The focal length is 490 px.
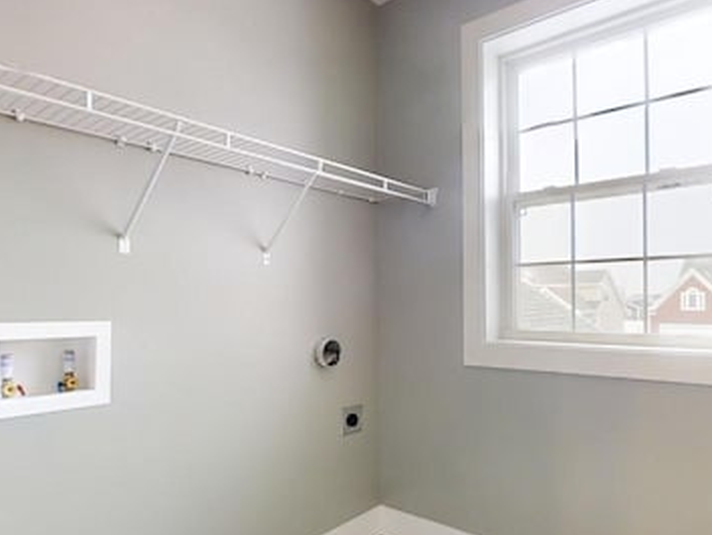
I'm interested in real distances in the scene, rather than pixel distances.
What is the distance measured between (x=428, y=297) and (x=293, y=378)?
2.06 ft

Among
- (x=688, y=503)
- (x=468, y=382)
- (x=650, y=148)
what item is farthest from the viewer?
(x=468, y=382)

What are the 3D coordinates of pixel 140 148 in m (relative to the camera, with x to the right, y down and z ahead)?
(-0.59, -0.34, 1.62)

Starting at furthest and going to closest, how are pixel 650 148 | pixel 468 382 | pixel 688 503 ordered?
pixel 468 382 > pixel 650 148 > pixel 688 503

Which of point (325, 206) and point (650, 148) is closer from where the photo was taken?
point (650, 148)

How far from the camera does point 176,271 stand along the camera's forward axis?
1.68 m

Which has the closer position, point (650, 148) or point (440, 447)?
point (650, 148)

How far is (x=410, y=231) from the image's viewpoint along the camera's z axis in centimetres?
214

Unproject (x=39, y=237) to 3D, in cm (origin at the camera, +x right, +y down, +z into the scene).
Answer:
(-76, -7, 145)

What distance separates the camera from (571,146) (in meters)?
1.79

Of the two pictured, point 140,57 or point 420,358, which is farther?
point 420,358

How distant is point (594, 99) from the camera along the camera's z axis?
1739 millimetres

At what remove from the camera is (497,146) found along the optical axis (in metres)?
1.97

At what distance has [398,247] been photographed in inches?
86.2

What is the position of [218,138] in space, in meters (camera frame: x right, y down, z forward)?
(-0.42, -0.42, 1.78)

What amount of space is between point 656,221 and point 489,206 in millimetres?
638

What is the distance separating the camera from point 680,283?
4.72 ft

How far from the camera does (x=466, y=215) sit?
6.36ft

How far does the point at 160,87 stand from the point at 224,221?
0.43 meters

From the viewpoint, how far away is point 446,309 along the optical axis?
2.00 metres

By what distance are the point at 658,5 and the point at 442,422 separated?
1.77 metres

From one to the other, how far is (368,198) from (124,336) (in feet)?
3.60

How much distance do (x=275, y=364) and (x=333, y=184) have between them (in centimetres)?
76
